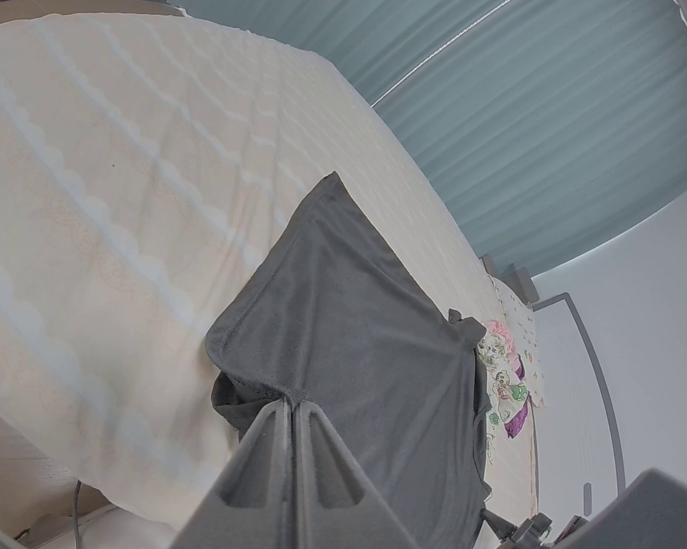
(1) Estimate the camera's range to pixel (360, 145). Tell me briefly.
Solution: Somewhere near 62.2 cm.
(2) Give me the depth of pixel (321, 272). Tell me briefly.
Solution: 26.5 cm, roughly.
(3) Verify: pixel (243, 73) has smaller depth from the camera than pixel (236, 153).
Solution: No.
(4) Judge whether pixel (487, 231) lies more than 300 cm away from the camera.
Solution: No.
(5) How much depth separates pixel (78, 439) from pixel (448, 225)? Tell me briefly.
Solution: Depth difference is 105.6 cm.
